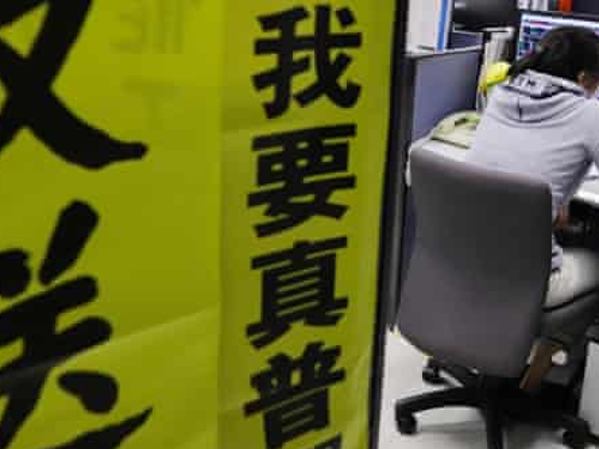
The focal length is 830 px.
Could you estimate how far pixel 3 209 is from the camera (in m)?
0.46

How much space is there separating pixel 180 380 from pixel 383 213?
0.29m

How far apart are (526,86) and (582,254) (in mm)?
512

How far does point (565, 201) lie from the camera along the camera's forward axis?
2143 mm

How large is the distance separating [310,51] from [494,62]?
7.83ft

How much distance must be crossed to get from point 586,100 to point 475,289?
541 mm

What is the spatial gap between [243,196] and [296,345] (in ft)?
0.52

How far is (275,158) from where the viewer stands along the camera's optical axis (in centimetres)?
65

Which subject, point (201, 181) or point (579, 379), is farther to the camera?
point (579, 379)

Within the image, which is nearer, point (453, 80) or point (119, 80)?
point (119, 80)

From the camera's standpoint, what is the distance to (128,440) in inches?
21.8

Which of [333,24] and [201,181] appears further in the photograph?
[333,24]

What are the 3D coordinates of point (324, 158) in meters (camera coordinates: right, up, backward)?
(0.02, 0.06, -0.69)

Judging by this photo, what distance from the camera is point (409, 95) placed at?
8.51 ft

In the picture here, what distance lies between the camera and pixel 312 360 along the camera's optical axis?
743 millimetres

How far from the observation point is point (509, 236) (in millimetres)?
1873

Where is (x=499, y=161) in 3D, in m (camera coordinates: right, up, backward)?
(0.51, 0.16, -2.09)

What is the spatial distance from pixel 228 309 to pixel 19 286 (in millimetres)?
205

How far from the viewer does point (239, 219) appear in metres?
0.64

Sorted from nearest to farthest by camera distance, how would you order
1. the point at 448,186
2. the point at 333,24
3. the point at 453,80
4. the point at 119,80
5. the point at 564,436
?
the point at 119,80 → the point at 333,24 → the point at 448,186 → the point at 564,436 → the point at 453,80

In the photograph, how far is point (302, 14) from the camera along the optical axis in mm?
627

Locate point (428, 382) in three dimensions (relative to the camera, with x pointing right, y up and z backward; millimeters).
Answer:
(400, -488, -2590)

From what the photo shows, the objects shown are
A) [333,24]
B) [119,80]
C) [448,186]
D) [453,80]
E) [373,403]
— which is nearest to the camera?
[119,80]
